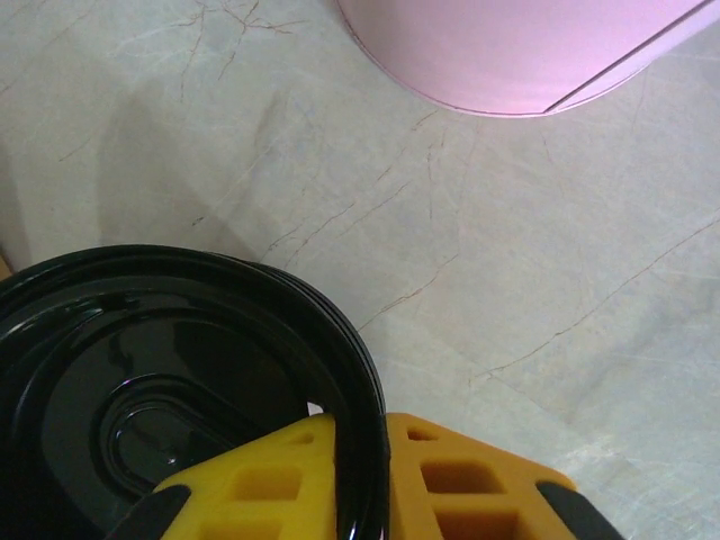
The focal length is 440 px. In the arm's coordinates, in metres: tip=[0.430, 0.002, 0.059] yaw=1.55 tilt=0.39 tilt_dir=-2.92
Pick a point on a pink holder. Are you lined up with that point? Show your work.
Pink holder: pixel (516, 46)
Spot straight below the gripper: (361, 438)
Gap right in the image ≈ 0.028 m
Gap up in the image ≈ 0.076 m
Image right, in the arm's axes = (cos(yaw), sin(yaw)) = (cos(1.55), sin(1.55)) = (0.021, 1.000)
Image up, in the arm's axes = (-sin(yaw), cos(yaw)) = (-1.000, 0.021)
Move = gap right * image right + gap up * image up = 0.028 * (0.021, 1.000) + 0.076 * (-1.000, 0.021) = (-0.075, 0.030) m
New position = tip + move = (0.430, 0.002) + (-0.075, 0.030) = (0.355, 0.032) m
Distance to move = sqrt((-0.075)^2 + 0.030^2) = 0.081 m
Lined up (within 0.02 m)? 0.081 >= 0.02, so no
